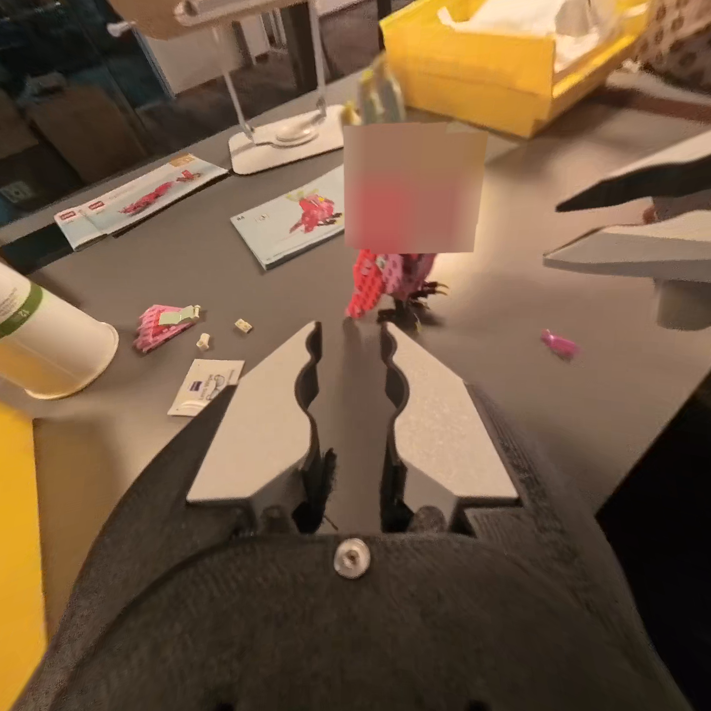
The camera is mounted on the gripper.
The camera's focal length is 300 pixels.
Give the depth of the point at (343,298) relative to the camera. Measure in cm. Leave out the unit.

29.5

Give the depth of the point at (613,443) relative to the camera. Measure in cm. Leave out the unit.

19.3

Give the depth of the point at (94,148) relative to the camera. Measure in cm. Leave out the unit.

203.0

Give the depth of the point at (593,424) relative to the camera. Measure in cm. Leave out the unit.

20.1

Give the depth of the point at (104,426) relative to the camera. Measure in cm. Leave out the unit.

25.1

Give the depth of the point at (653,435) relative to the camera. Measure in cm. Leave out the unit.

19.3

